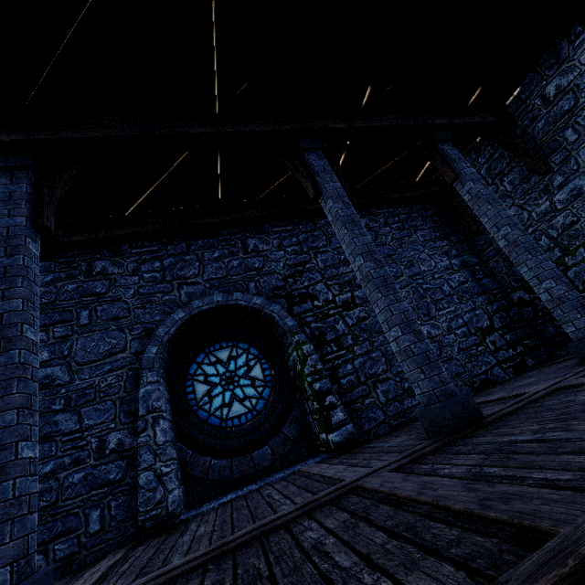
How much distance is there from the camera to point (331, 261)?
7898 mm

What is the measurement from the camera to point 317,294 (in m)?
7.32

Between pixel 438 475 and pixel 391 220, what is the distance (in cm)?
795

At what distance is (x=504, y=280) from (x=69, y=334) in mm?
10824

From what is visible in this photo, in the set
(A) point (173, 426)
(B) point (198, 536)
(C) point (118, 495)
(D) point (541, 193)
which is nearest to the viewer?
(B) point (198, 536)

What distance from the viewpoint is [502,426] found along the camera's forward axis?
3.09 metres

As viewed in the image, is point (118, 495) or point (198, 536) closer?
point (198, 536)

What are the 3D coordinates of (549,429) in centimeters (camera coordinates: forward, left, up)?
(242, -213, -113)

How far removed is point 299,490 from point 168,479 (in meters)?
2.45

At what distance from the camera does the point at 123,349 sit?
586 centimetres

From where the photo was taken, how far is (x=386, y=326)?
4.28 meters

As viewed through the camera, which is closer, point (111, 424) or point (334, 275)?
point (111, 424)

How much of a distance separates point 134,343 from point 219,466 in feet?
9.99

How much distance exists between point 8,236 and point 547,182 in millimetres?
10347

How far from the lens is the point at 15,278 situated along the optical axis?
338 cm

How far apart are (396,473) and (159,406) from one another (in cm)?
429

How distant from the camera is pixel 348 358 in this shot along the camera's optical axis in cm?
665

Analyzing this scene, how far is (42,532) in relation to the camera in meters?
4.41

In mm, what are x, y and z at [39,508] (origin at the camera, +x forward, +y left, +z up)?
(4523, 3909, -3343)

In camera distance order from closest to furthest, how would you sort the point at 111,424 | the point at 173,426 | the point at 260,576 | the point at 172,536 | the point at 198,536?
the point at 260,576, the point at 198,536, the point at 172,536, the point at 111,424, the point at 173,426

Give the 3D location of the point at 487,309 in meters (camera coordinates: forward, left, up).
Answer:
(8.12, -5.42, -0.47)

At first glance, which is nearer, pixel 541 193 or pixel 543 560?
pixel 543 560

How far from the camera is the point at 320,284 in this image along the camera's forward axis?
24.5 ft
